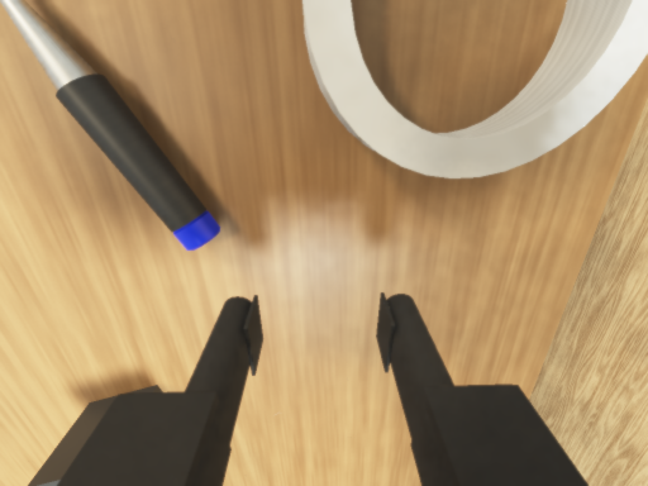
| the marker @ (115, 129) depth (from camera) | 9.1 centimeters |
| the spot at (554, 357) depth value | 54.3 centimeters |
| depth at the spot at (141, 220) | 11.9 centimeters |
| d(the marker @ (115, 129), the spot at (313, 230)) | 7.7 centimeters |
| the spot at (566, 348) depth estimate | 51.7 centimeters |
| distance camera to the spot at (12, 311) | 13.4 centimeters |
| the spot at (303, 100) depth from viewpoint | 10.4 centimeters |
